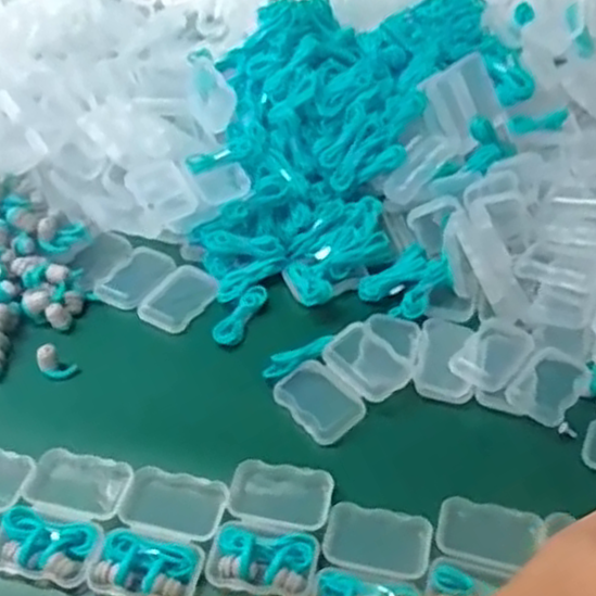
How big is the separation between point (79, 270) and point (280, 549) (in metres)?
0.259

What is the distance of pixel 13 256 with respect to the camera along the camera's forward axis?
543 millimetres

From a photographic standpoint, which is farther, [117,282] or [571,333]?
[117,282]

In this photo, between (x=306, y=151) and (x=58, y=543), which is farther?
(x=306, y=151)

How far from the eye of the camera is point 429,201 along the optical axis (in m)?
0.548

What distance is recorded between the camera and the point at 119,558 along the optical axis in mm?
402

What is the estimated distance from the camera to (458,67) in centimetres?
59.1

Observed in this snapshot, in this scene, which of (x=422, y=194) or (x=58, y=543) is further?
(x=422, y=194)

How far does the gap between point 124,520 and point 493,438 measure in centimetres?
22.7

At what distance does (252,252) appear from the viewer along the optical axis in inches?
22.10

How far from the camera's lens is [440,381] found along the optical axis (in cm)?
50.1

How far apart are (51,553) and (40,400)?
13.6cm

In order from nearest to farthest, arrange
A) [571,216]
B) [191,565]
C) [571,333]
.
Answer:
[191,565] → [571,333] → [571,216]

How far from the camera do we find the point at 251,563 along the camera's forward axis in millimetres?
399

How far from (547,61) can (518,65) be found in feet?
0.108

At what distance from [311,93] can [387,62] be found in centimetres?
7.7

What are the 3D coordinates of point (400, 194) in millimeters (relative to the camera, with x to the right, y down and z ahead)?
(71, -70, 558)

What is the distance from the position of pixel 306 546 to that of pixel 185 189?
295mm

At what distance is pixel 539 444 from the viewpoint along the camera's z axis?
0.475m

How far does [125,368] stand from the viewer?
0.541 m

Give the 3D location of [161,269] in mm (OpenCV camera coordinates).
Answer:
(-98, -19, 578)

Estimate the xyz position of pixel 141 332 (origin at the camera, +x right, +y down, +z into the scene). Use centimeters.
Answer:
(-10.6, 2.4, 54.5)

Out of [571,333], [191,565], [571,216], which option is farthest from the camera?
[571,216]
